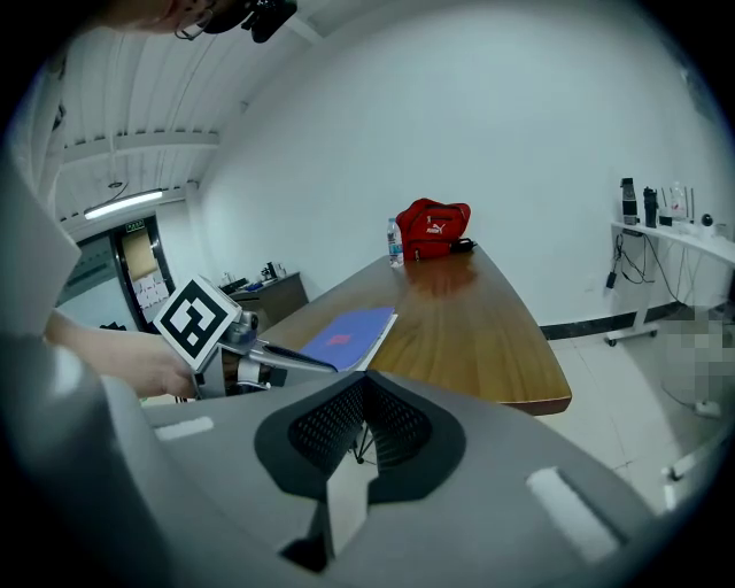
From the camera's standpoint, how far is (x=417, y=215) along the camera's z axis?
80.5cm

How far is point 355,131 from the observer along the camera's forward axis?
880 mm

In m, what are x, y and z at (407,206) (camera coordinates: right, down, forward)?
(0.226, -0.491, 0.956)

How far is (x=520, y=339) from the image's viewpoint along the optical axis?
185mm

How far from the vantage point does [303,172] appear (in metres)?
1.151

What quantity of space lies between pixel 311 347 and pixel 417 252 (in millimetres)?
629

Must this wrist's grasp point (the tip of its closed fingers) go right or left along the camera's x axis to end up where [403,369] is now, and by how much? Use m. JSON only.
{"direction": "right", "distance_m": 0.052}

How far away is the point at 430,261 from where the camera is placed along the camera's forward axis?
0.706m

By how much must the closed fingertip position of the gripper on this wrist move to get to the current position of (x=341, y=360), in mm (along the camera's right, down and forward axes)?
(-34, 53, 141)

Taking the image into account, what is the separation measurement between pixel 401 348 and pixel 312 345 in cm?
16.8

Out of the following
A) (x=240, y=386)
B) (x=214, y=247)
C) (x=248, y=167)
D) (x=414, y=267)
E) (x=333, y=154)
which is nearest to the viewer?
(x=240, y=386)

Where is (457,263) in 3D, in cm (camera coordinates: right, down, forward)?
(31.7, -9.2, 57.7)

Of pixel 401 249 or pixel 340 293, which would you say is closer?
pixel 340 293

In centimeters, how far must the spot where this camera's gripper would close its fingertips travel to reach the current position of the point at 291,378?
9.4

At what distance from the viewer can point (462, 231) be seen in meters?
0.744

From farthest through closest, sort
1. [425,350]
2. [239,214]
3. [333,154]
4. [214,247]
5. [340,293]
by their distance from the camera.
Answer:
[214,247]
[239,214]
[333,154]
[340,293]
[425,350]

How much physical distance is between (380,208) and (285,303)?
1.129 metres

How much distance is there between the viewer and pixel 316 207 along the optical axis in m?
1.224

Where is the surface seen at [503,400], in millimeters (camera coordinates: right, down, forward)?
(130, 108, 126)

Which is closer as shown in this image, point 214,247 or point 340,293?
point 340,293

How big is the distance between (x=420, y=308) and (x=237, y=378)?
0.325m

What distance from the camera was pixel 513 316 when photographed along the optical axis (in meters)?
0.231

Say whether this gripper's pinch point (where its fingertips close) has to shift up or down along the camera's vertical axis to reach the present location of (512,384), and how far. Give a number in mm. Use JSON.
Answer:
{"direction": "down", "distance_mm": 46}

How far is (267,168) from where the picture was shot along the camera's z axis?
1277mm

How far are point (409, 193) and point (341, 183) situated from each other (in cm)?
47.5

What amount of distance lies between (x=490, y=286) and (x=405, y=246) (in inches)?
19.73

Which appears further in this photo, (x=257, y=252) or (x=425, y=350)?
(x=257, y=252)
